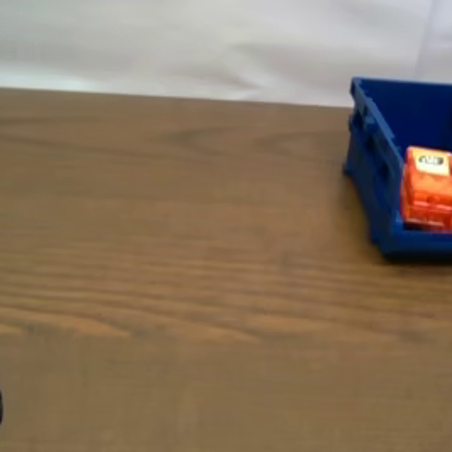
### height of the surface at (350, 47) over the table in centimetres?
6.9 centimeters

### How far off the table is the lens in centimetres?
24.9 centimeters

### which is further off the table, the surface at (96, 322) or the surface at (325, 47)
the surface at (325, 47)

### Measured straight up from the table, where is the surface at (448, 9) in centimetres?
11.7 centimeters

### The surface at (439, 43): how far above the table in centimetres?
8.1 centimeters

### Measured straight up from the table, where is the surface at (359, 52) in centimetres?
6.5 centimeters

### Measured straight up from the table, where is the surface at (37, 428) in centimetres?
0.0 centimeters

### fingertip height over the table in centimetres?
16.7 centimeters

